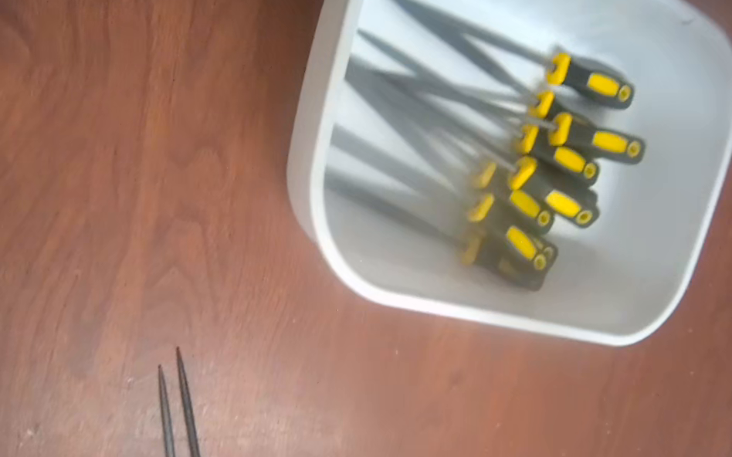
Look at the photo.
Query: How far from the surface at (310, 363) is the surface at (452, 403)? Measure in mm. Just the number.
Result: 107
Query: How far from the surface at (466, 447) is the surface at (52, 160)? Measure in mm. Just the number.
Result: 297
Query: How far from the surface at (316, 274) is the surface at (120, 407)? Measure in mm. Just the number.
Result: 116
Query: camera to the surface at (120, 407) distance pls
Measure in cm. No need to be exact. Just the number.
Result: 24
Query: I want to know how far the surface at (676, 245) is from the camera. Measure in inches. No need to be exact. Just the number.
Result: 13
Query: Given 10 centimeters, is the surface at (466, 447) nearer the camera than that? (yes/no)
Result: No.
